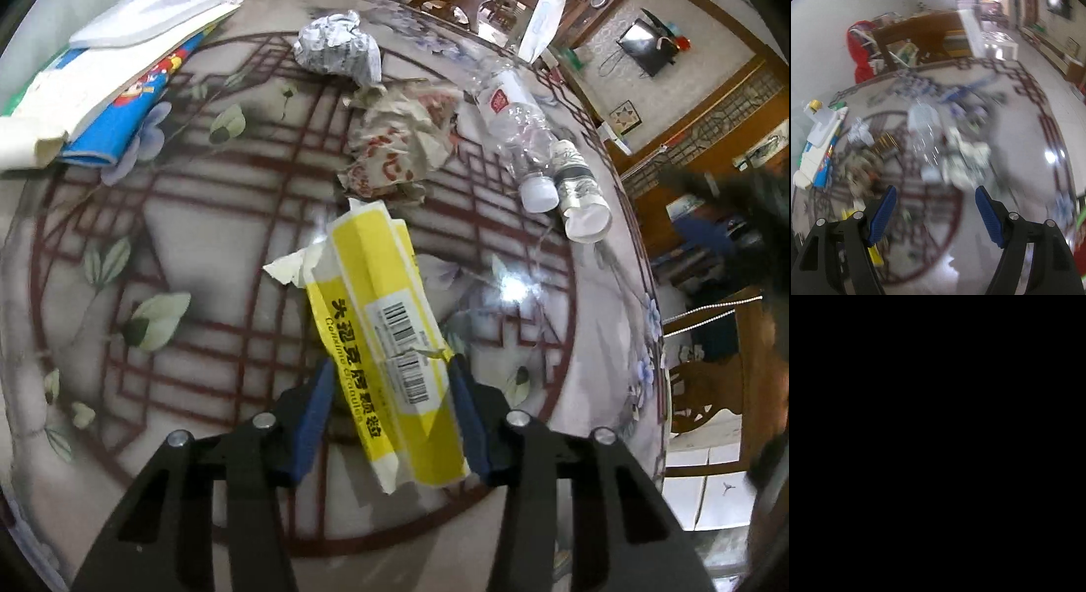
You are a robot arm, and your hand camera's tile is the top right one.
Input: closer to camera: the spot at pixel (833, 205) or the red bag seen at (860, 49)?
Output: spot at pixel (833, 205)
Input: Estimate the distance that separates the spot at pixel (862, 165) and the white wrapper seen at (967, 158). Give it in centimeters. Number only.
Output: 19.9
Input: Which one's nearer, the wooden chair seen at (921, 40) or the spot at pixel (982, 204)?
Output: spot at pixel (982, 204)
Input: Find the depth of the white wrapper seen at (967, 158). Give it in centimeters. Number only.
Output: 21.4
Input: Say how far the spot at pixel (1017, 74) is from the bottle seen at (924, 138). Give it in centimeters. Number only.
Output: 35.7
Input: Along the viewing direction, how far away is the bottle seen at (924, 138)? Give it in centimeters. Number only.
Output: 23.4
